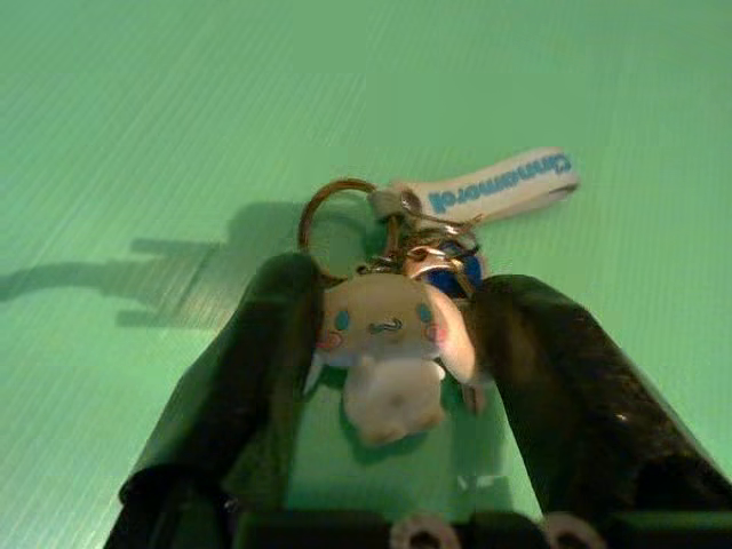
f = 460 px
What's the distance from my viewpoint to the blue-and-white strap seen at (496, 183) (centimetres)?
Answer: 12.4 centimetres.
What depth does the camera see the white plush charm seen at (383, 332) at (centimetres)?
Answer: 9.5 centimetres.
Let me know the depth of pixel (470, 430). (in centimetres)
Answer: 10.4 centimetres.
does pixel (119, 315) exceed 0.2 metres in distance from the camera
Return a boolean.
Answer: False
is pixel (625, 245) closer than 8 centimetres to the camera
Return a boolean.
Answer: False
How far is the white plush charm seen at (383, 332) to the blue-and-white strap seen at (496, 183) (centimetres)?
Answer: 5.6 centimetres.
